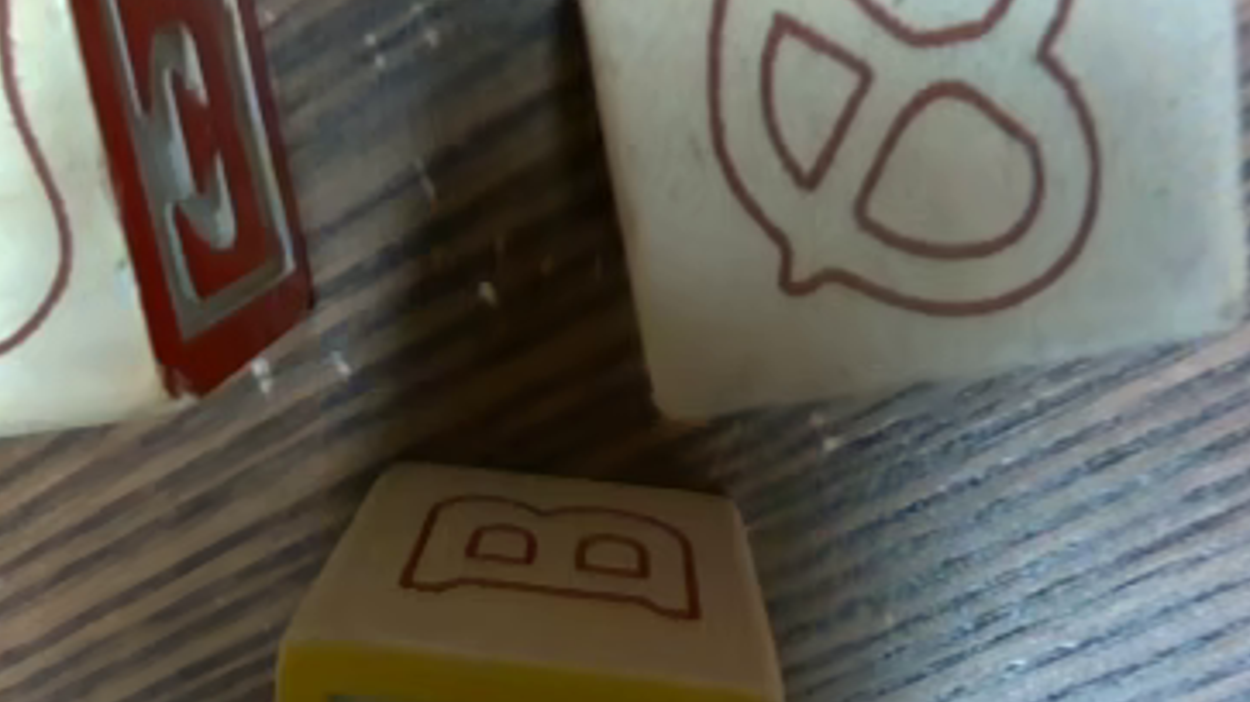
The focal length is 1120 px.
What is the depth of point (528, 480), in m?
0.091
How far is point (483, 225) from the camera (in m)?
0.087
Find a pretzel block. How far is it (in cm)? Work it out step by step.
Pixel: (921, 70)
Endpoints: (605, 115), (1233, 11)
Apparent span = √((1233 − 605)² + (115 − 11)²) = 637 px
Actual span ≈ 2.9 cm
Distance = focal length × actual span / apparent span = 1120 × 2.9 / 637 = 5.1 cm
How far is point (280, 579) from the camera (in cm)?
9.8
